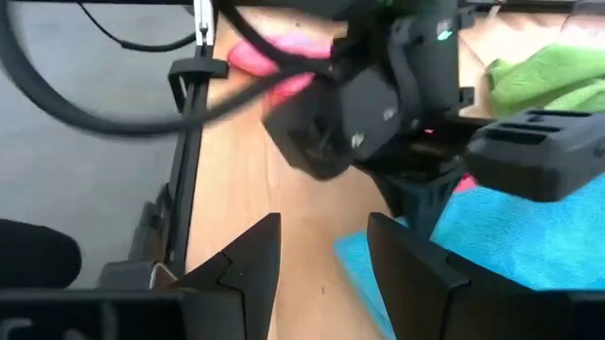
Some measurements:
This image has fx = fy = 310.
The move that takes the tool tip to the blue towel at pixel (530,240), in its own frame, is 154 millimeters to the right, 67 millimeters down and 91 millimeters forward.
